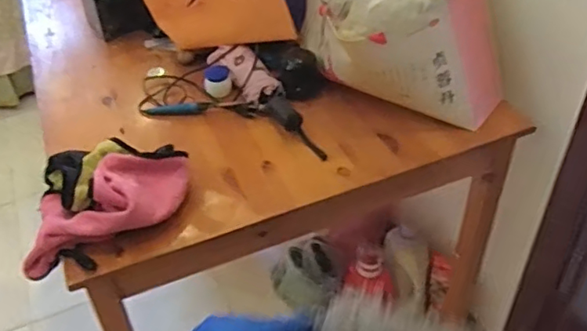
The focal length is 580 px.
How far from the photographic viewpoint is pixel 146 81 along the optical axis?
106.4cm

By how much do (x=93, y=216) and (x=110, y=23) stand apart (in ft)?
1.779

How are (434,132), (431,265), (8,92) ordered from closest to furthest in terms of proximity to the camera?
(434,132) < (431,265) < (8,92)

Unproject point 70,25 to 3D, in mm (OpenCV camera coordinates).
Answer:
(-487, -306, 1218)

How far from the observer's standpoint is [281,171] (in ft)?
2.932

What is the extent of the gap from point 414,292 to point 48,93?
3.097 ft

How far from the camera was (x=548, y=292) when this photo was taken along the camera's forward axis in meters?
1.151

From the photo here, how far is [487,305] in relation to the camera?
1266 mm

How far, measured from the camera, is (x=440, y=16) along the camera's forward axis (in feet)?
2.734

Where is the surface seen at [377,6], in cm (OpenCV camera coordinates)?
(11.3, -21.7, 79.4)

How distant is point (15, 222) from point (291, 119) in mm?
1393

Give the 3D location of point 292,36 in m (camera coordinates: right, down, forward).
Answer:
(-0.002, -0.233, 1.041)

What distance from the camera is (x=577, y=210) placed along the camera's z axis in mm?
1006

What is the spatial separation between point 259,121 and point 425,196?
0.596 meters

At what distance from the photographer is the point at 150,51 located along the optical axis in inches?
45.15

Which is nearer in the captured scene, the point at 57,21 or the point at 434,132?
the point at 434,132

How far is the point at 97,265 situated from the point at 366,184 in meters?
0.401

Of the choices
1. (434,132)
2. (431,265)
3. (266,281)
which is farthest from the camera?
(266,281)

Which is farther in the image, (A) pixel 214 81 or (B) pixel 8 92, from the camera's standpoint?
(B) pixel 8 92

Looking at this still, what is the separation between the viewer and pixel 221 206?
0.851m

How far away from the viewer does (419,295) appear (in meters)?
1.436

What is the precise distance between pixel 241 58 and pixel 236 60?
0.011 metres
